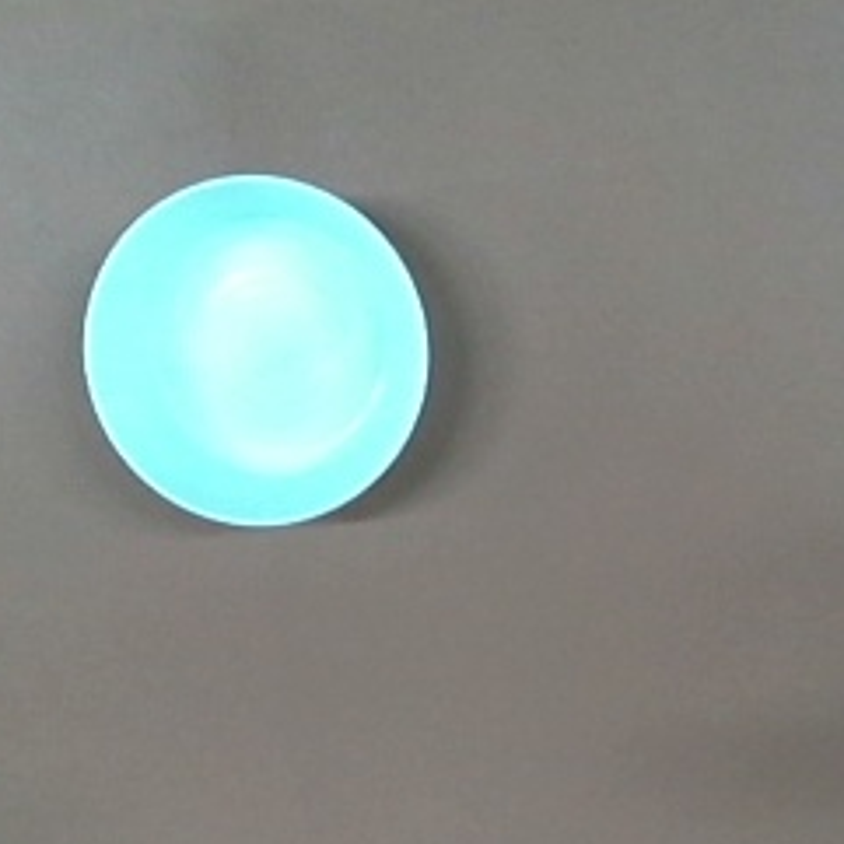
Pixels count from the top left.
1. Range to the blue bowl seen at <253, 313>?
50.5 cm
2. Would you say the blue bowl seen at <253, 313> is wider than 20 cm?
No
